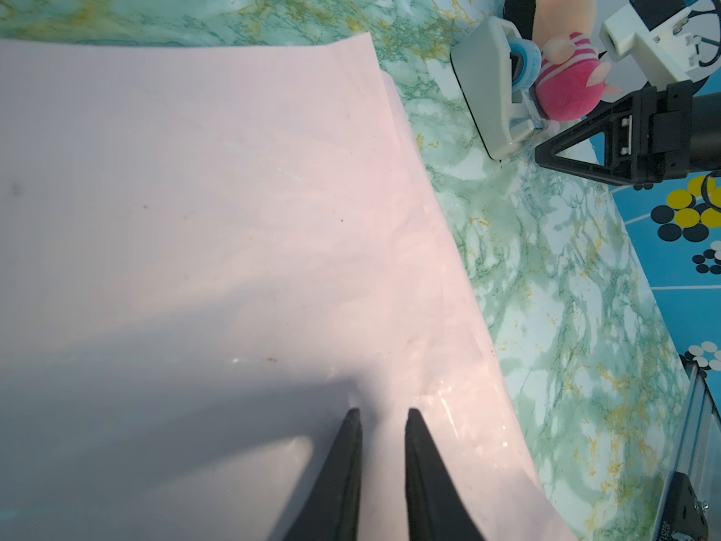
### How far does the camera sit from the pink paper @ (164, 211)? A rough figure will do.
approximately 10 cm

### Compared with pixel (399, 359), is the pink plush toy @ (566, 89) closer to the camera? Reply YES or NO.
NO

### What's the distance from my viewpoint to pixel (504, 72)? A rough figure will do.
approximately 26 cm

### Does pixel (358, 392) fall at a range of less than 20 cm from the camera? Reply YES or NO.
YES

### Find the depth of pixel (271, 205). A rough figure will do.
approximately 11 cm

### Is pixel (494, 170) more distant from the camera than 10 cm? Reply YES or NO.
YES

